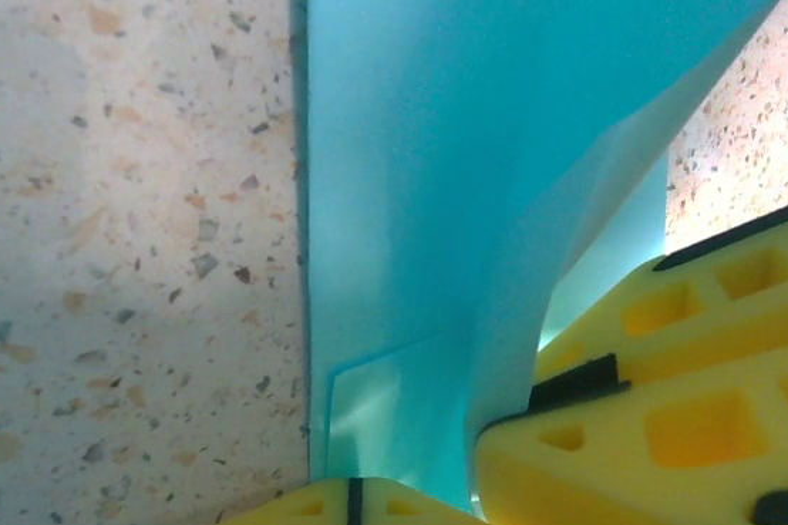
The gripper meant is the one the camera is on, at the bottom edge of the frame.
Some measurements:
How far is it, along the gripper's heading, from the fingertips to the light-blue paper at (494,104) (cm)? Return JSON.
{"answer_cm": 3.1}
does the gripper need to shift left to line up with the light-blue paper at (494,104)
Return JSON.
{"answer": false}
